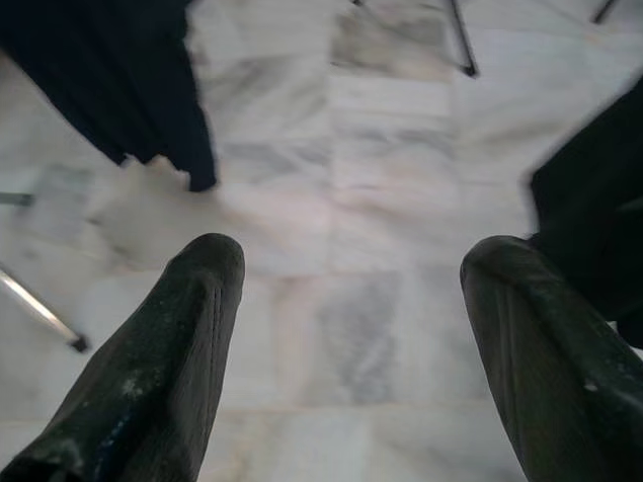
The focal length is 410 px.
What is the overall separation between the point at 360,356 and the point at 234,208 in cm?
40.3

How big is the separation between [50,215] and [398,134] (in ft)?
2.649

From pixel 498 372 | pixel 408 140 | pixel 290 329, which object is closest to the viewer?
pixel 498 372

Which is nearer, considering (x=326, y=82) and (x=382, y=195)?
(x=382, y=195)

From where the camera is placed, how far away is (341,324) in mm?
745

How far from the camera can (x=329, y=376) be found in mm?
709

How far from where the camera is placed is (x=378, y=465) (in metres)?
0.637

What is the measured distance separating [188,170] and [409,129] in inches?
18.73

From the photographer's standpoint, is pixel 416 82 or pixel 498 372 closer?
pixel 498 372

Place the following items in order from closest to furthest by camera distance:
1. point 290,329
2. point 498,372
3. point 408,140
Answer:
1. point 498,372
2. point 290,329
3. point 408,140

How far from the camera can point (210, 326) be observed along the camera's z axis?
0.070 metres

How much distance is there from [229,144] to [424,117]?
44.5 cm

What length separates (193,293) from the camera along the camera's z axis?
0.225 ft

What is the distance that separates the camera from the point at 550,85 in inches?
34.72

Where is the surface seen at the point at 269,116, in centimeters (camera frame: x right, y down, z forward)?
(-12.3, -29.0, 95.0)

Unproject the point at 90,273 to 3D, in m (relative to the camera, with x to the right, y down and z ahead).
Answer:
(-0.484, 0.069, 0.841)

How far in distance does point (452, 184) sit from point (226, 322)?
80.9cm

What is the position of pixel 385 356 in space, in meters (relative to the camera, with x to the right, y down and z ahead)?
(0.111, 0.204, 0.711)

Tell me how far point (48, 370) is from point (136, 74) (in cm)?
61.6

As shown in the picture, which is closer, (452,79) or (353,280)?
(353,280)

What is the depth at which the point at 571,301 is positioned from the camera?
6.6 centimetres

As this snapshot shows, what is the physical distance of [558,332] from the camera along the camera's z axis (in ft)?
0.206

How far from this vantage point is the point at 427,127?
0.886 m
